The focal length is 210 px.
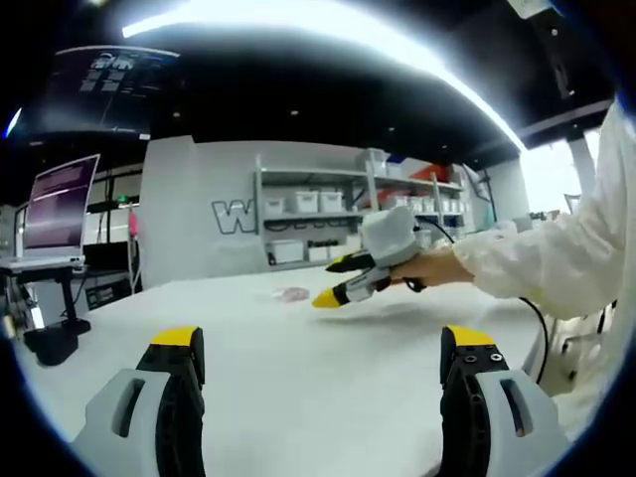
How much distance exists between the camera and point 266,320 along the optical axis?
354 millimetres

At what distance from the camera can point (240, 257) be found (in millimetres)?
2162

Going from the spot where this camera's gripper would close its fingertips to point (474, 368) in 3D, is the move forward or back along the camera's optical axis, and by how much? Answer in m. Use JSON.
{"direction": "back", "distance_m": 0.071}

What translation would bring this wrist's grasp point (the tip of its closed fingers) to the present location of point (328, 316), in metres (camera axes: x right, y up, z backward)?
(0.013, -0.088, -0.238)

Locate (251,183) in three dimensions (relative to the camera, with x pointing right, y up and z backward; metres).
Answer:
(-0.941, 0.752, -2.609)

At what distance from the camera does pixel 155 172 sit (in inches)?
83.57

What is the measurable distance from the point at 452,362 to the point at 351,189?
2.81m

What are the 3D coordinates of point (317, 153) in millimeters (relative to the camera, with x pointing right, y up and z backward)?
(-80, 1303, -2980)

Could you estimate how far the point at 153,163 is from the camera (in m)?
2.11

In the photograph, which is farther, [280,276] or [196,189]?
[196,189]

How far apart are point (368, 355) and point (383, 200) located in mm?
2701

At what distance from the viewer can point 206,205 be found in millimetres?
2367

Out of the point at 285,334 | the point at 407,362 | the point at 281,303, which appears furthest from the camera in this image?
the point at 281,303

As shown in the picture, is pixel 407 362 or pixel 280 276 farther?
pixel 280 276

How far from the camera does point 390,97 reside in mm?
2254

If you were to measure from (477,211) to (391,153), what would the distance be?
7.004ft

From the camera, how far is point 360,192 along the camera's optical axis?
2.77 metres

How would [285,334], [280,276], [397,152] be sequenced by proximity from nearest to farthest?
[285,334] → [280,276] → [397,152]

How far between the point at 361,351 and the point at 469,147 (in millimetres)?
4657

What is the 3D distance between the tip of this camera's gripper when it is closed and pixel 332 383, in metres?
0.09

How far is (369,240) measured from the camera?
0.955 feet

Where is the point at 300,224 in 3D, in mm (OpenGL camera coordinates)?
(-269, 193, -2533)

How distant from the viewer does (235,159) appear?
256.1 cm

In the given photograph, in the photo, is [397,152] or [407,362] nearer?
[407,362]

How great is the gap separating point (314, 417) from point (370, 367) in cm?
8.6

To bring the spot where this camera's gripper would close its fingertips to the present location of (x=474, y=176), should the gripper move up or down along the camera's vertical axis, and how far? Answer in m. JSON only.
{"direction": "up", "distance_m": 0.644}

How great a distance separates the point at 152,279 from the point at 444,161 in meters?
5.58
